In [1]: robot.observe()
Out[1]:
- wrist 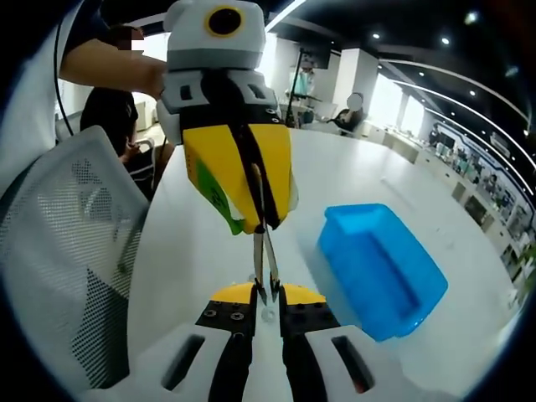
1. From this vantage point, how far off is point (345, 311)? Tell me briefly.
Maybe 149mm.
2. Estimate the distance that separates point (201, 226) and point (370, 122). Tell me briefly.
Close to 3797mm.
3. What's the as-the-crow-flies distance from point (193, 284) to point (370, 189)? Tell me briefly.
About 411mm, straight-line.
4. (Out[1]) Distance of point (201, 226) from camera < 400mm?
yes
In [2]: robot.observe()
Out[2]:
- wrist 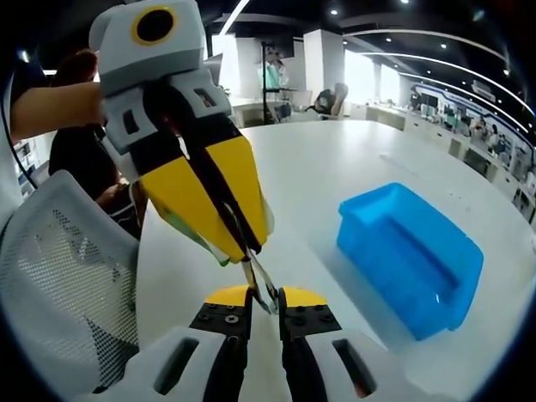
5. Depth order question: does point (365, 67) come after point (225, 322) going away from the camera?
yes
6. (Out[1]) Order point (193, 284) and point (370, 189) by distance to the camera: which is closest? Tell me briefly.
Closer: point (193, 284)
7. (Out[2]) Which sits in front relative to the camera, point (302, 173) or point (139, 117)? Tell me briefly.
Pretty sure it's point (139, 117).
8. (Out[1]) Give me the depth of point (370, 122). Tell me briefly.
About 2867mm from the camera.
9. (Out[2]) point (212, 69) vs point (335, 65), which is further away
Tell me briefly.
That would be point (335, 65).
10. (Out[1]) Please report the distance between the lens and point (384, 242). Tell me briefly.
Maybe 223mm.
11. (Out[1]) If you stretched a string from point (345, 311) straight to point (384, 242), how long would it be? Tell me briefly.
Estimated: 132mm.
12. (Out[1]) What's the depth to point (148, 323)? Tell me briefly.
108mm from the camera.
